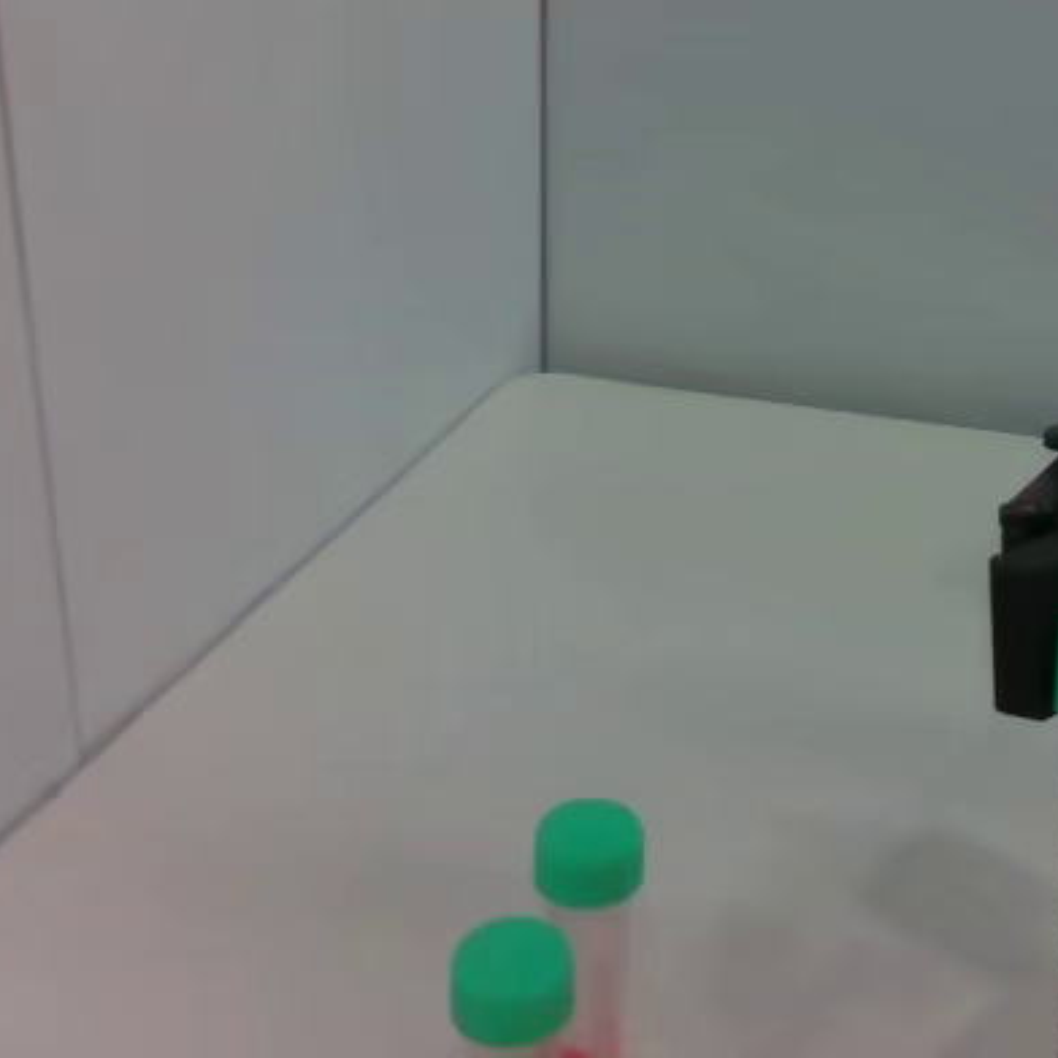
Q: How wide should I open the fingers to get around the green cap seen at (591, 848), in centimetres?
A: 2.0 centimetres.
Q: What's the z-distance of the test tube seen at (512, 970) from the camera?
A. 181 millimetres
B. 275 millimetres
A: B
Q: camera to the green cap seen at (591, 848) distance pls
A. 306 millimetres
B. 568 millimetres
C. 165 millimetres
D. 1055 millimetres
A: A
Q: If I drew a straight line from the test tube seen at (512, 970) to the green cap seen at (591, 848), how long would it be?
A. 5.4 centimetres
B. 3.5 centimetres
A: B
